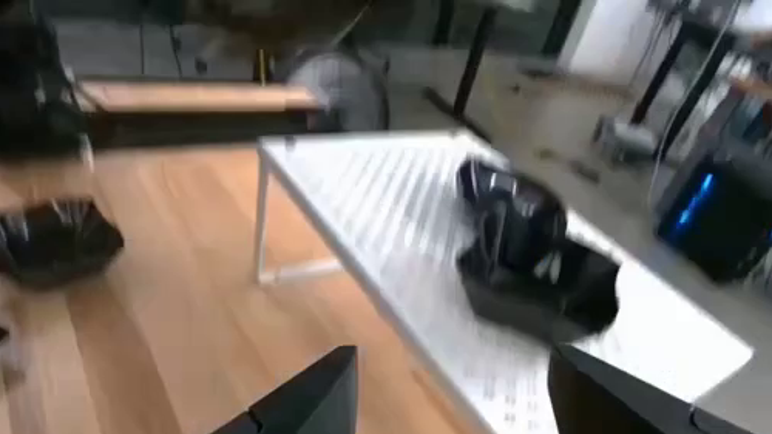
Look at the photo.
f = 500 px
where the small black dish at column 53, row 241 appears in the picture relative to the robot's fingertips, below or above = above
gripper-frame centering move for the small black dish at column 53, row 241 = left: 31.3 centimetres and down: 6.1 centimetres
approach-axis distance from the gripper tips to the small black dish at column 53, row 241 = 30.2 centimetres
